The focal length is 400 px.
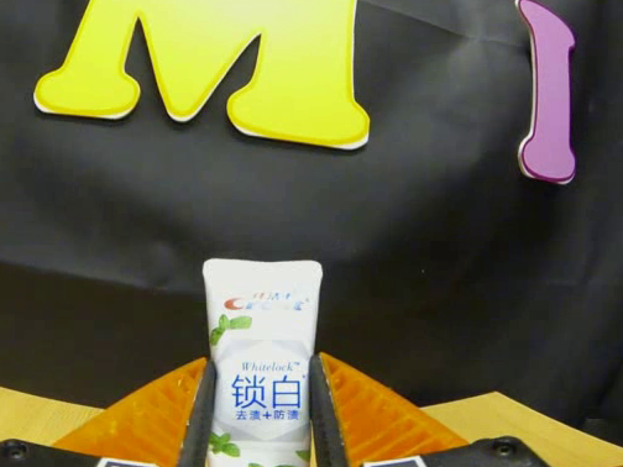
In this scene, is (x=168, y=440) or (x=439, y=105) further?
(x=439, y=105)

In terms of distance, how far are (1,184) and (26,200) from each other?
34mm

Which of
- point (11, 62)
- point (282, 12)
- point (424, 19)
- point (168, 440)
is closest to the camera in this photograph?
point (168, 440)

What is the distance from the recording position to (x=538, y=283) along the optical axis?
0.550 metres

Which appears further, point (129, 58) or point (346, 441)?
point (129, 58)

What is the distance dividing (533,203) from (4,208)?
664 mm

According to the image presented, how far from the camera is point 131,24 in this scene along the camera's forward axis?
1.096 ft

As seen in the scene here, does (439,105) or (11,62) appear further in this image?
(439,105)

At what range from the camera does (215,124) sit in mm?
373

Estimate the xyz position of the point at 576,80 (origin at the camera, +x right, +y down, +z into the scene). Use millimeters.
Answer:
(458, -273, 510)

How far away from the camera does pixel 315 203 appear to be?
0.407 meters

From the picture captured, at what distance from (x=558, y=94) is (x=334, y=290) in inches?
19.11

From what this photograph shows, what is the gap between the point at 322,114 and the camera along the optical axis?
0.407 meters

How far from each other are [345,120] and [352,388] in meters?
0.355

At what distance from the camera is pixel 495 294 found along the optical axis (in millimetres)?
520

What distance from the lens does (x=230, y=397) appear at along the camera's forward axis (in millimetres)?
127

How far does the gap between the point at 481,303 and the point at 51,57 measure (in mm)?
634

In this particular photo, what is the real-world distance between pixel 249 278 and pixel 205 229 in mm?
237

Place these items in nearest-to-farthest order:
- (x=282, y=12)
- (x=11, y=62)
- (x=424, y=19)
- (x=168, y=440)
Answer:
(x=168, y=440) < (x=11, y=62) < (x=282, y=12) < (x=424, y=19)

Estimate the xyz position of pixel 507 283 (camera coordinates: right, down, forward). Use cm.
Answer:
(28.8, 8.8, 52.7)

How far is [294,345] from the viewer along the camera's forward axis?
0.138 meters

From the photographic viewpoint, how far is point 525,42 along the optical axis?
478 millimetres

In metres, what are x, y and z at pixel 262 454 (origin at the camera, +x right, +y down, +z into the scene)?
(-0.015, 0.089, 0.119)
